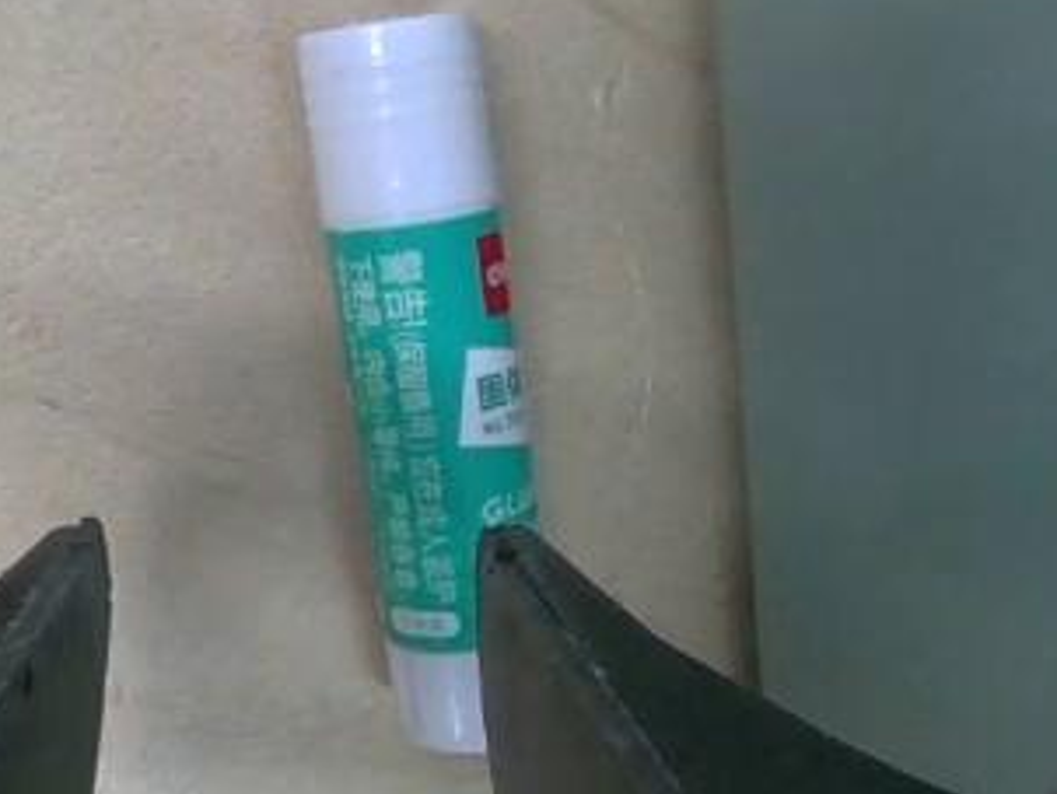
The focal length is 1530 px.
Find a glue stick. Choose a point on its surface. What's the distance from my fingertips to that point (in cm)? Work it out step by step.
Where the fingertips would meet: pixel (296, 528), depth ≈ 14.8 cm
Glue stick: pixel (383, 71), depth ≈ 15.8 cm
Forward = object depth - fingertip depth = 15.8 - 14.8 = 1.0 cm
Right of the fingertips ≈ 0.9 cm
Down from the fingertips ≈ -4.6 cm
Straight-line distance = sqrt(forward^2 + right^2 + down^2) = sqrt(1.0^2 + 0.9^2 + (-4.6)^2) = 4.8 cm
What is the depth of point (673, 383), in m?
0.192
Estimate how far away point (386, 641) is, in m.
0.182
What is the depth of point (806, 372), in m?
0.169
